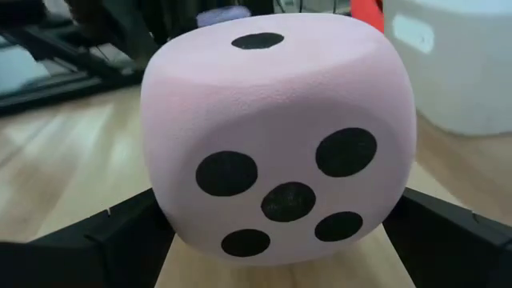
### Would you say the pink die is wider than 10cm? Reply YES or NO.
NO

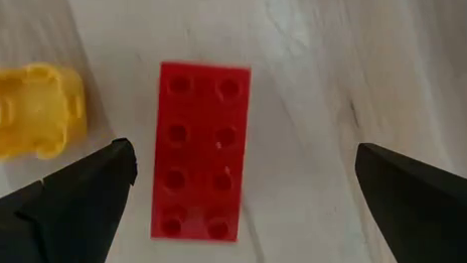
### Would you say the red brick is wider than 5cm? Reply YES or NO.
NO

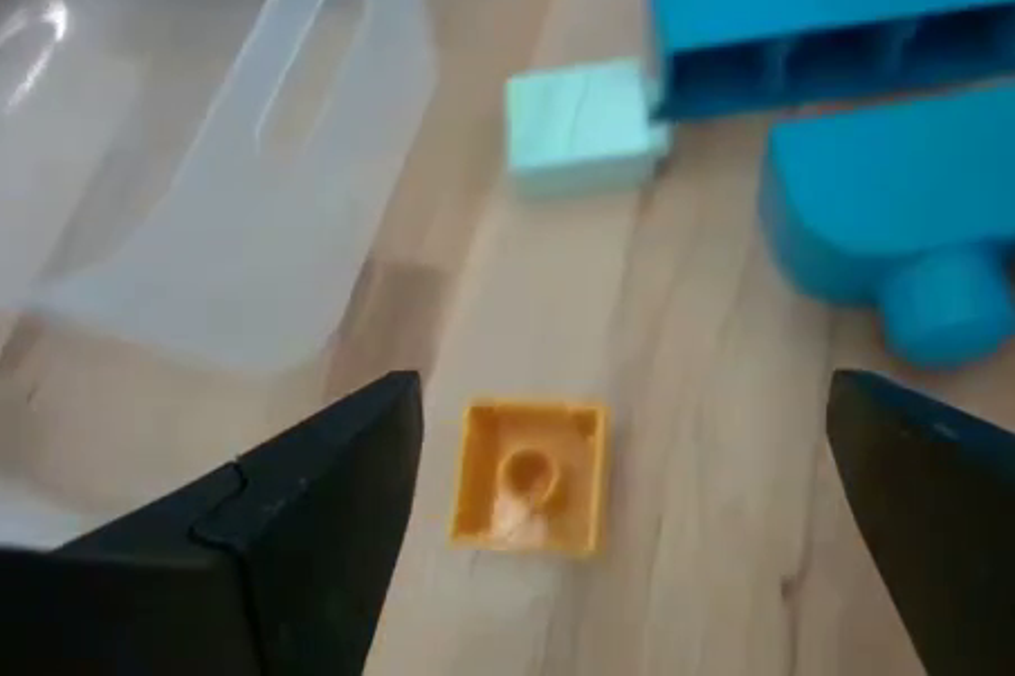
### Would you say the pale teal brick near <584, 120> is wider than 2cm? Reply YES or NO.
YES

